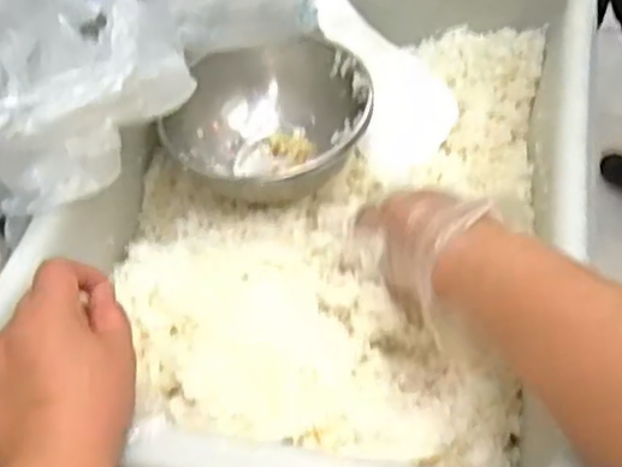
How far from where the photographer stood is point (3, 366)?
0.427m

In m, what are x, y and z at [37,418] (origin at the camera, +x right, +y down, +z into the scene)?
(-0.134, 0.091, 0.408)

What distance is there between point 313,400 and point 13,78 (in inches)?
11.04

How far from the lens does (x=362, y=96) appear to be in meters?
0.645

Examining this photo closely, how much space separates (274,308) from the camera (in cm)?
57.7

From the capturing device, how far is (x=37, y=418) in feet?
1.340

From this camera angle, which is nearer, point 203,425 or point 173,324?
point 203,425

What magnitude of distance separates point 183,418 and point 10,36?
0.264 meters

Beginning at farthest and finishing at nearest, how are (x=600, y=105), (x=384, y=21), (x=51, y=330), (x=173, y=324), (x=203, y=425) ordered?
1. (x=600, y=105)
2. (x=384, y=21)
3. (x=173, y=324)
4. (x=203, y=425)
5. (x=51, y=330)

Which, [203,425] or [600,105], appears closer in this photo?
[203,425]

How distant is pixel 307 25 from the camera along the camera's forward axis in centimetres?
67.5

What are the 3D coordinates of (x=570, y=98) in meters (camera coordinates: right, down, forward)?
(0.187, -0.097, 0.571)

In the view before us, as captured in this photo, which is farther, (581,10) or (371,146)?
(371,146)

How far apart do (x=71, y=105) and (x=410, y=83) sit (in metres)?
0.325

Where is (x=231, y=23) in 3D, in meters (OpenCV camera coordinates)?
(-0.063, -0.166, 0.642)

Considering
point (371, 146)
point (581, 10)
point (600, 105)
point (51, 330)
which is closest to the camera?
point (51, 330)

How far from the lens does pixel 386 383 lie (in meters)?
0.536

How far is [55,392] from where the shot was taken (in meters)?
0.415

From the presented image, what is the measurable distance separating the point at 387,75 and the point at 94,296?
345 mm

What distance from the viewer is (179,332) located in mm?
567

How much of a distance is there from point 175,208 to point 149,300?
0.384 ft

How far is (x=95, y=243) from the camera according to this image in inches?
22.72

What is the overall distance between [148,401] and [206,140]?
0.236 metres
